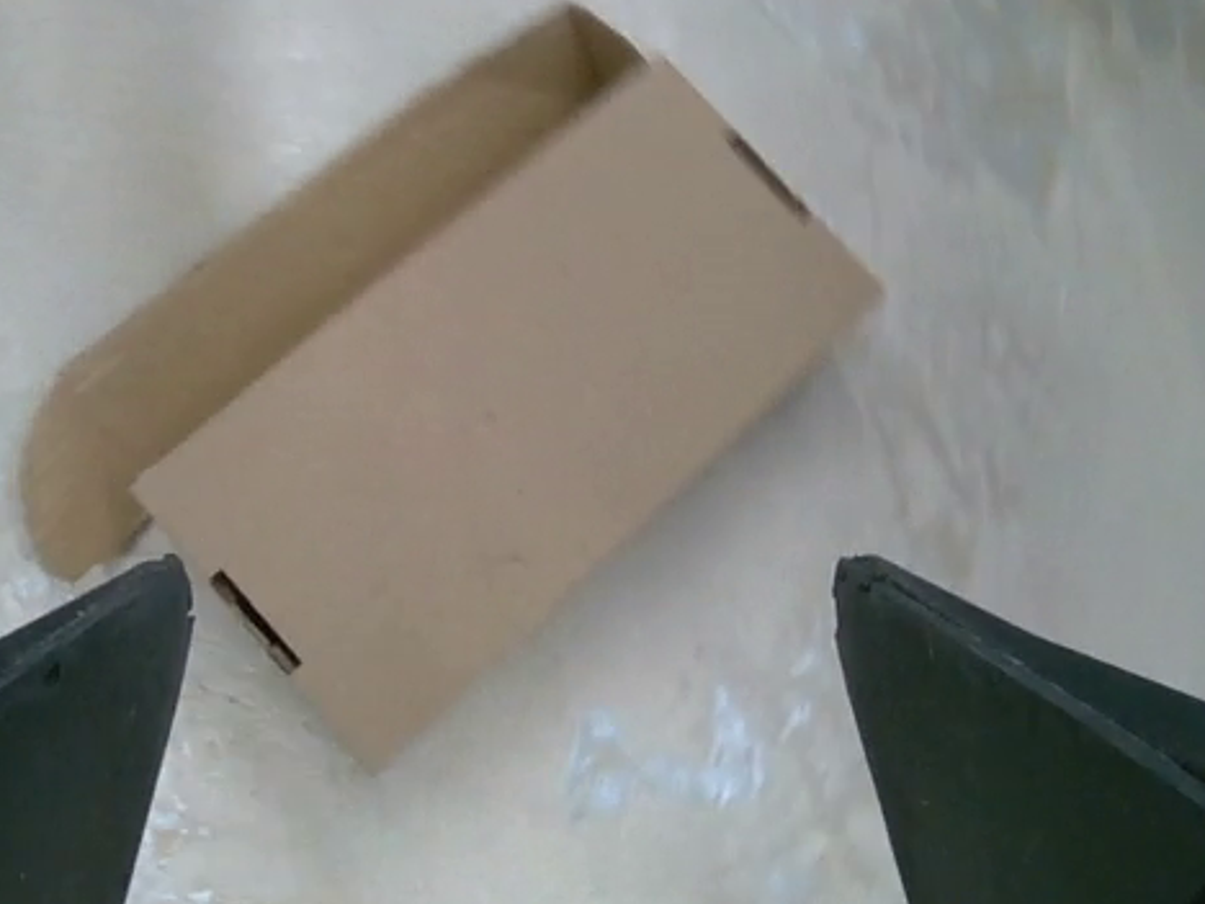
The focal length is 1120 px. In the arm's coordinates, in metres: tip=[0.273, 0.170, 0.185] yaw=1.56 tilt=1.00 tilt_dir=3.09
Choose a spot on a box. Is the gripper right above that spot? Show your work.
Box: pixel (413, 400)
Where the gripper would land: (478, 554)
Offset right in the image ≈ -0.016 m
Offset up in the image ≈ 0.038 m
Image right, in the arm's axes = (cos(yaw), sin(yaw)) = (cos(1.56), sin(1.56)) = (0.011, 1.000)
Image up, in the arm's axes = (-sin(yaw), cos(yaw)) = (-1.000, 0.011)
Move = offset right * image right + offset up * image up = -0.016 * (0.011, 1.000) + 0.038 * (-1.000, 0.011) = (-0.038, -0.016) m
Goal = tip + move = (0.273, 0.170) + (-0.038, -0.016) = (0.235, 0.154) m
Length of the move = sqrt((-0.038)^2 + (-0.016)^2) = 0.041 m
Lined up (within 0.02 m)? 0.041 >= 0.02, so no
